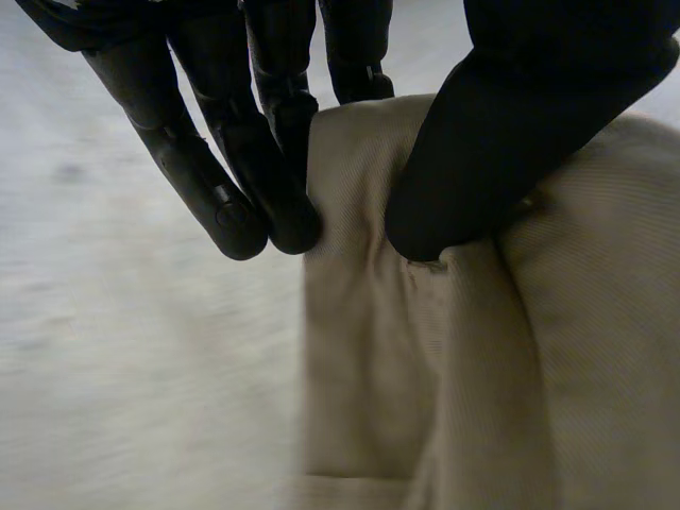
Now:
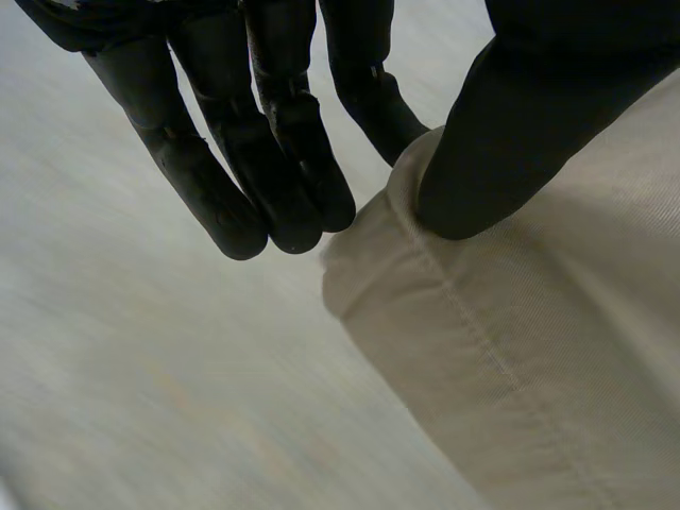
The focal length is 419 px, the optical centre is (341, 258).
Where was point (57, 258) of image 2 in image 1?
out of view
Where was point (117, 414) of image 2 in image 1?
out of view
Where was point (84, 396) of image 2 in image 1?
out of view
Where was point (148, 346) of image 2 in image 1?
out of view
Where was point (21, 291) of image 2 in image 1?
out of view
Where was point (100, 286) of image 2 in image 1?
out of view
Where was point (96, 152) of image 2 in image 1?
out of view
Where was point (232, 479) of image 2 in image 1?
out of view
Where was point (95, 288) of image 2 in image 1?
out of view
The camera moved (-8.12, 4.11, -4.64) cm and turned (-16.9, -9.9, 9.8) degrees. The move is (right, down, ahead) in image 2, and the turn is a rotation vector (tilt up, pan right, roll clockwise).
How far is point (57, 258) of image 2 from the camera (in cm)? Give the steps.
Match in image 1: out of view, so can't triangulate
Depth ≈ 61.9 cm
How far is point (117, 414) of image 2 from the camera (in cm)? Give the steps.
Match in image 1: out of view, so can't triangulate
Depth ≈ 58.0 cm
